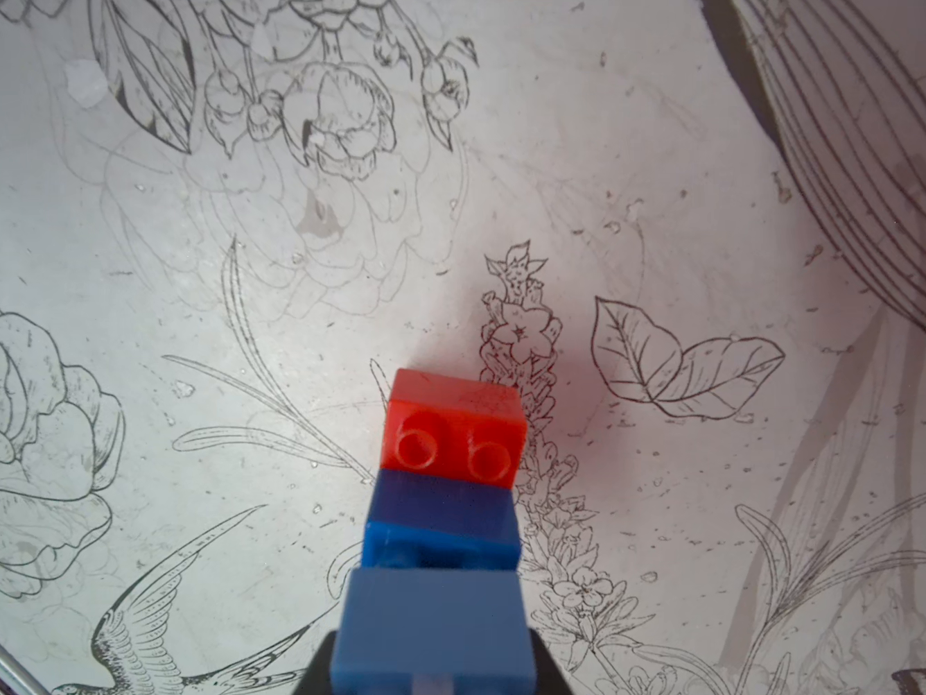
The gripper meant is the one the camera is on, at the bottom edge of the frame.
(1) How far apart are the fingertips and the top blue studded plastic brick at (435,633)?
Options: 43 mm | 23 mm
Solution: 23 mm
